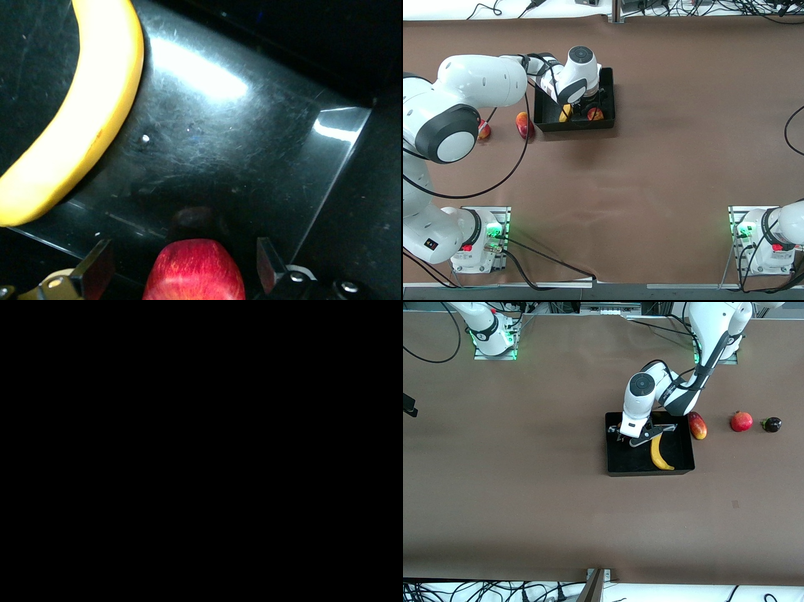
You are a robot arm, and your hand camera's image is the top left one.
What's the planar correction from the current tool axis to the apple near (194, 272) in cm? 0.6 cm to the right, 0.9 cm down
